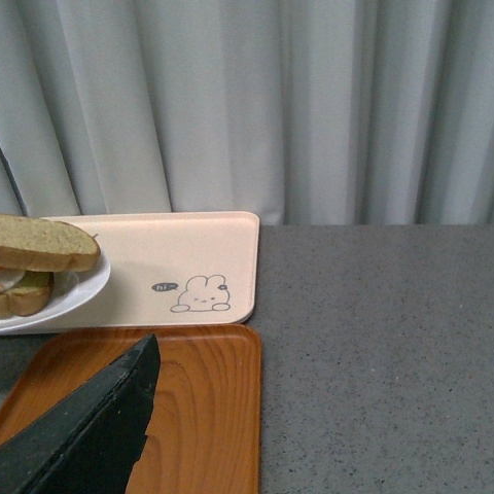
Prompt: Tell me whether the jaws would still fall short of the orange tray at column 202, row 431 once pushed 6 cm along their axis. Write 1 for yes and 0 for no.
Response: 1

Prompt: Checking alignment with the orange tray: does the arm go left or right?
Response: Easy: left.

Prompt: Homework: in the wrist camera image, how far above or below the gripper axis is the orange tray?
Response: Approximately 22.5 cm down.

